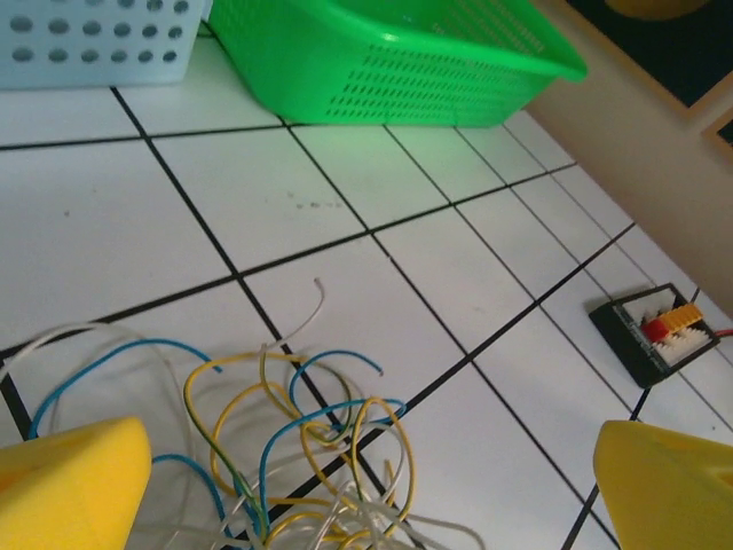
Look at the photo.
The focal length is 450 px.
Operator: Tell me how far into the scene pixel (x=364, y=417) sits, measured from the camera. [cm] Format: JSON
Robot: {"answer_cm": 21.3}
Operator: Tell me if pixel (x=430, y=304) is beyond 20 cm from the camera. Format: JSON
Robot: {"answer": true}
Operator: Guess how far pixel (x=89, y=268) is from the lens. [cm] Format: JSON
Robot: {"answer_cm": 19.2}
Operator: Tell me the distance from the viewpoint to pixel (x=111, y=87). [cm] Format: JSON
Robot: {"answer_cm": 25.9}
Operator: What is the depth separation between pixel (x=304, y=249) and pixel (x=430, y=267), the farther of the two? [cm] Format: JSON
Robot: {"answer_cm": 4.4}
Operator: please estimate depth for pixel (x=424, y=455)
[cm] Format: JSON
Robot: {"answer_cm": 21.6}
